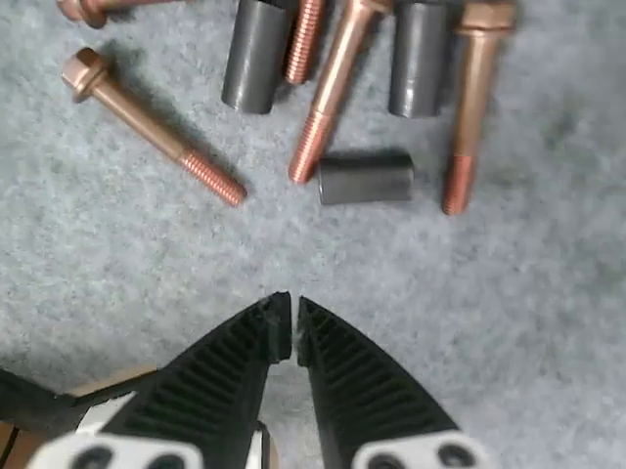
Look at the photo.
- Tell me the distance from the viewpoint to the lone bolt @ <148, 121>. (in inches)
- Maybe 6.3 in.
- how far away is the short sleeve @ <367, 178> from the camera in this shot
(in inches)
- That's 6.4 in.
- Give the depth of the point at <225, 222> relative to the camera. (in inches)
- The depth is 7.4 in.
